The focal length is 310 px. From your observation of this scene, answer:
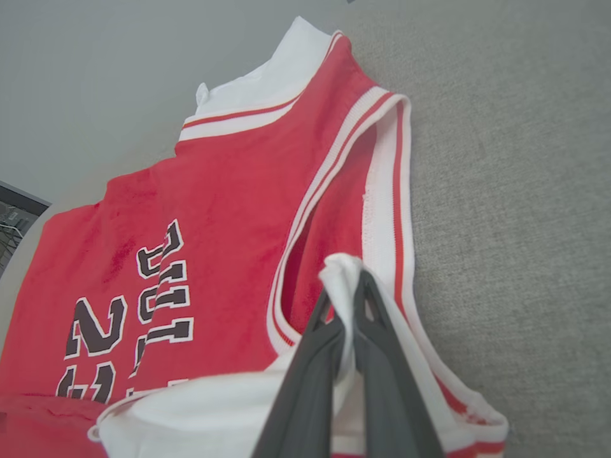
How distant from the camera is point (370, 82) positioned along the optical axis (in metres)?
0.165

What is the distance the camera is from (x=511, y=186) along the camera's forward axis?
0.372 ft

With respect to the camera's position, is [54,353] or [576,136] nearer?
[576,136]

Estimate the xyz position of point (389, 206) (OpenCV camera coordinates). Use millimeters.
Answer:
(37, -10, 139)

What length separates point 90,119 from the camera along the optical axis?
2.483 ft

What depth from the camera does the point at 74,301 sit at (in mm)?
269

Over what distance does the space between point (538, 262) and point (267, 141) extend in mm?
162

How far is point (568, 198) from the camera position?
100mm

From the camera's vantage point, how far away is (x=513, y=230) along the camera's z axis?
10.6 centimetres

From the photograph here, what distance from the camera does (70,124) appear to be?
0.769 meters

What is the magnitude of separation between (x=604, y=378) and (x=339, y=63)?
17.8 centimetres

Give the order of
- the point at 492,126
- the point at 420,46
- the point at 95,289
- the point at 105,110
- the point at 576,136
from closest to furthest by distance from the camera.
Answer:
the point at 576,136 → the point at 492,126 → the point at 420,46 → the point at 95,289 → the point at 105,110

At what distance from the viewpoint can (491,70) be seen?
0.146m

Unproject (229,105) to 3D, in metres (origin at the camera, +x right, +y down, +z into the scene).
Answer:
(-0.056, -0.091, 0.247)

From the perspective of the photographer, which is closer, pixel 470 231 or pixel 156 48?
pixel 470 231

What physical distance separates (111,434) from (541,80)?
0.752 ft

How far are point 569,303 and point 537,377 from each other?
0.026 metres

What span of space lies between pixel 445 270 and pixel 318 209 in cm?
6.3

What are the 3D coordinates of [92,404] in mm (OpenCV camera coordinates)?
(-133, 110, 201)

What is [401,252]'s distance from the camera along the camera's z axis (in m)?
0.126

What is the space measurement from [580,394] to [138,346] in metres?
0.220

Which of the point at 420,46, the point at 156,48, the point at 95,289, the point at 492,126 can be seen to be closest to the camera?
the point at 492,126

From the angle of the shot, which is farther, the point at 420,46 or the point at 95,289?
the point at 95,289
